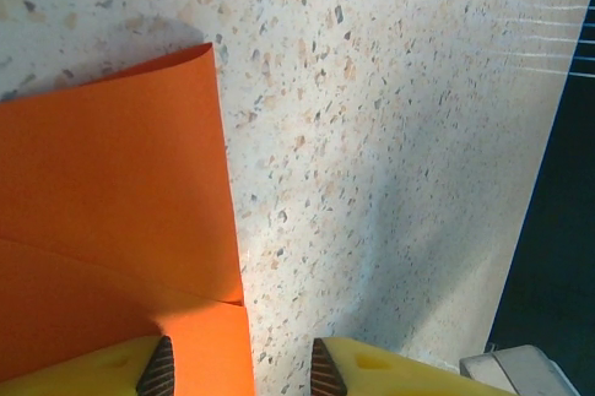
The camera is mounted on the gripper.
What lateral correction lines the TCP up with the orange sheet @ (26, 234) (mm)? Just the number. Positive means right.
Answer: -31
